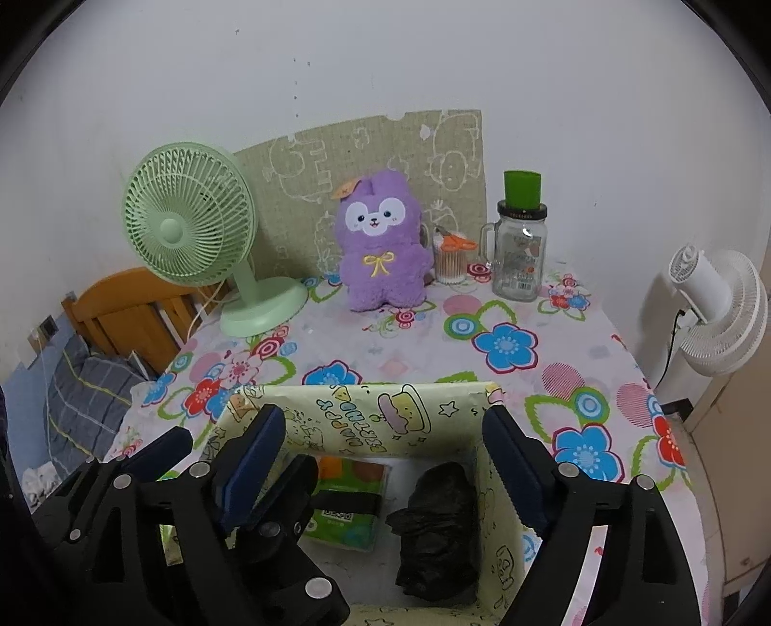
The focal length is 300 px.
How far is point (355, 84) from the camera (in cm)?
35.5
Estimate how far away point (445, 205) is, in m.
0.475
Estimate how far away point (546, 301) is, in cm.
39.9
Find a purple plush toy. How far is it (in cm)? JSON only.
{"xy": [384, 266], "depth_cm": 41.1}
